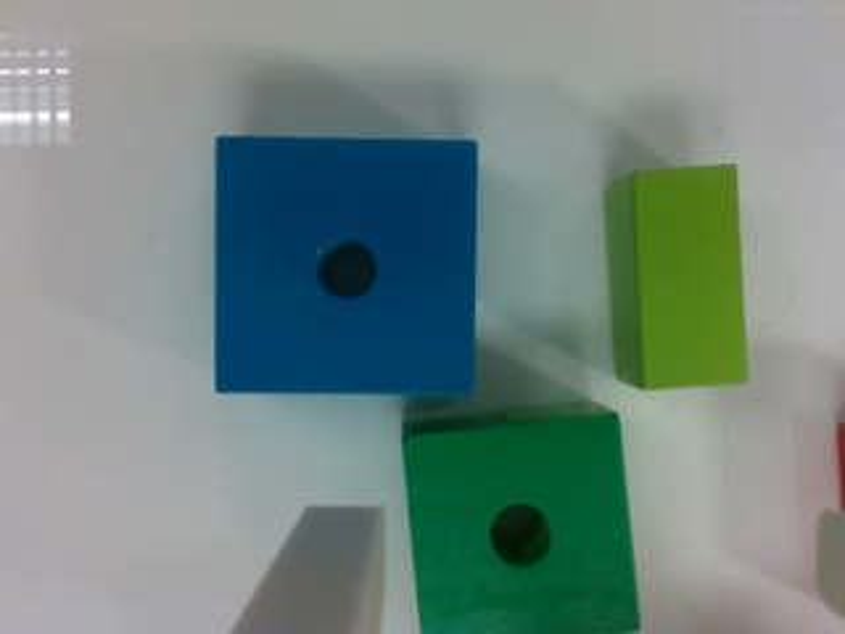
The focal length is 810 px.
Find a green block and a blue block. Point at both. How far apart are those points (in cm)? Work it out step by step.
Green block: at (674, 217), depth ~ 22.0 cm
Blue block: at (320, 215), depth ~ 21.7 cm
Offset in the image plane ~ 9.5 cm
Depth offset = 22.0 - 21.7 = 0.3 cm
Total distance = sqrt(offset in the image plane**2 + depth offset**2) = sqrt(9.5**2 + 0.3**2) = 9.5 cm
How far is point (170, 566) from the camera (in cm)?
24.8
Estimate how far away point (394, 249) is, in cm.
21.8
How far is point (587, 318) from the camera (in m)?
0.248
